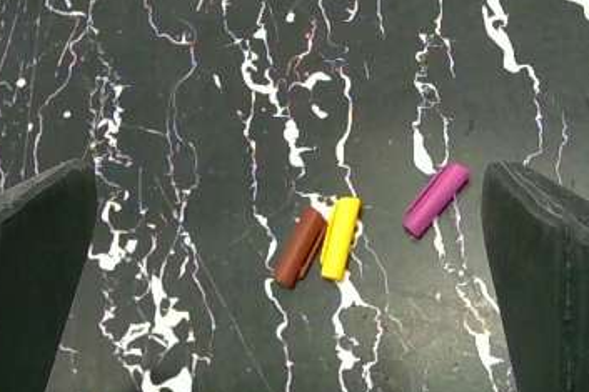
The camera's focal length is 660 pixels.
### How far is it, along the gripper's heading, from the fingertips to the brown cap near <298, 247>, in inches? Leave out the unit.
2.8

